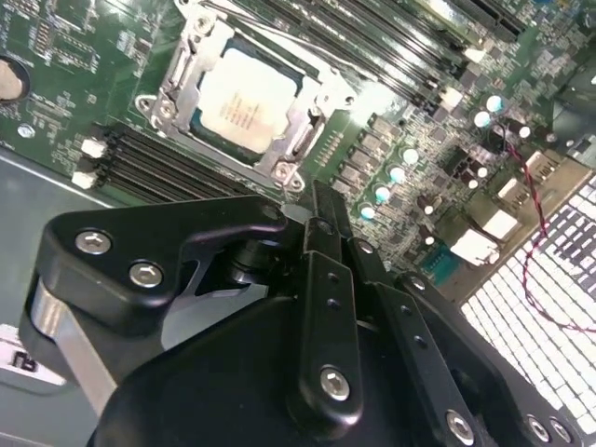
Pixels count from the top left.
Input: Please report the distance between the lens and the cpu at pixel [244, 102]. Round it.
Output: Approx. 19 cm
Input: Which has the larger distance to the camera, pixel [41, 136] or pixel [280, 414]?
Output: Pixel [41, 136]
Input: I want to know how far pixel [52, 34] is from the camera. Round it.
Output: Approx. 18 cm
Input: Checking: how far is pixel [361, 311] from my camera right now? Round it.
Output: Approx. 10 cm
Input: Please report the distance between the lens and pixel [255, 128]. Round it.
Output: Approx. 20 cm
